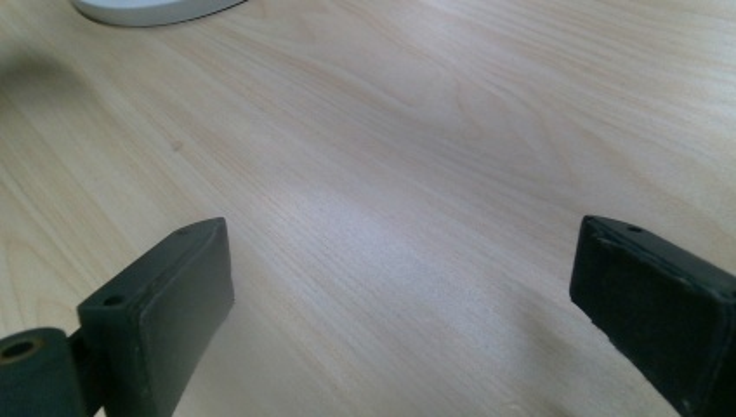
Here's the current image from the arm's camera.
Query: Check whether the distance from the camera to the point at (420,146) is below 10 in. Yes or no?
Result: Yes
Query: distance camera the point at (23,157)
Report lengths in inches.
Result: That's 7.5 in.
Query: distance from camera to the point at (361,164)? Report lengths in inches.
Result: Roughly 6.1 in.
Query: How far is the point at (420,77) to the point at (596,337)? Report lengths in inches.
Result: About 4.9 in apart.
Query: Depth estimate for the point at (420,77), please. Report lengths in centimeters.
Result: Looks like 17.3 cm.
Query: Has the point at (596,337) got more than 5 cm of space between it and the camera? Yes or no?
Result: Yes
